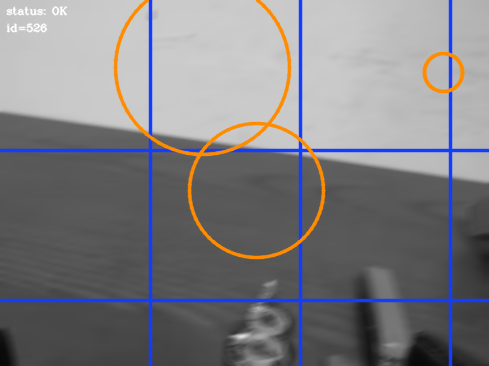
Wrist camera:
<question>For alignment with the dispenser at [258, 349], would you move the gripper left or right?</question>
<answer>right</answer>
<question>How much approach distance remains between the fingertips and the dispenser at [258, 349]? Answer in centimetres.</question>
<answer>roughly 14.8 cm</answer>
